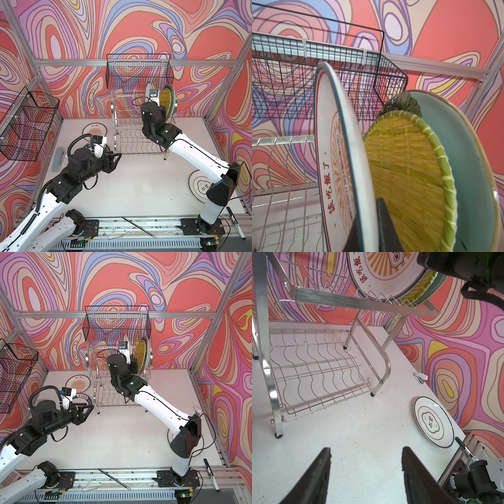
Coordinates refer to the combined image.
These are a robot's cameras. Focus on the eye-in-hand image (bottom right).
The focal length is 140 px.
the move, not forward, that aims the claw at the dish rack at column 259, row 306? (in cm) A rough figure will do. 13 cm to the left / 8 cm up.
